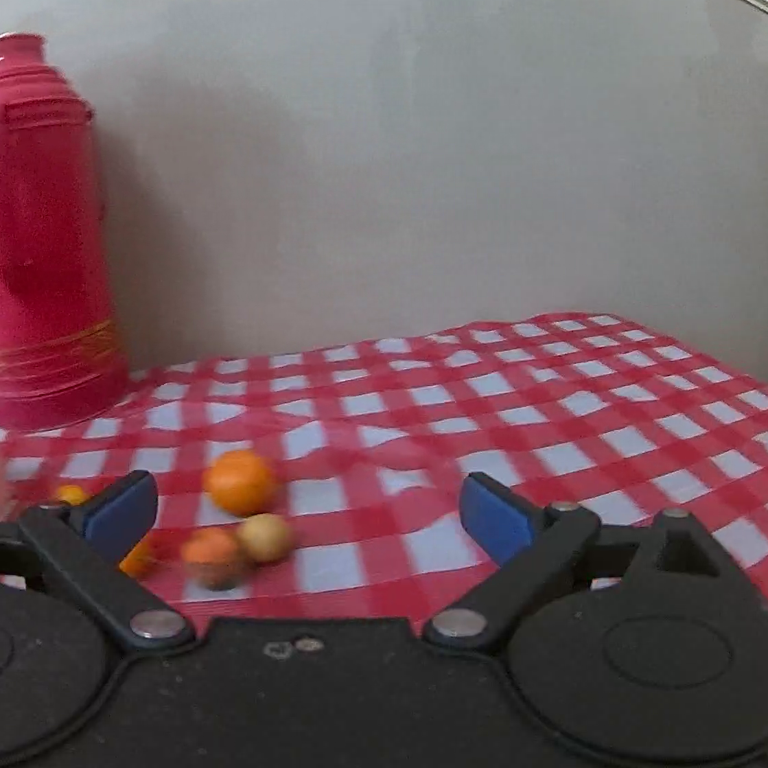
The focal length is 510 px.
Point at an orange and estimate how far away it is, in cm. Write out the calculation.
Pixel: (241, 484)
Edges: (213, 502), (268, 466)
Size in the image = √((268 − 213)² + (502 − 466)²) = 66 px
Actual size ≈ 3.7 cm
Depth = focal length × actual size ÷ size in the image = 510 × 3.7 ÷ 66 = 28.6 cm
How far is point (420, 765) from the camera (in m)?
0.035
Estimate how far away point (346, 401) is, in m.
0.420
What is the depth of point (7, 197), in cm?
33.8
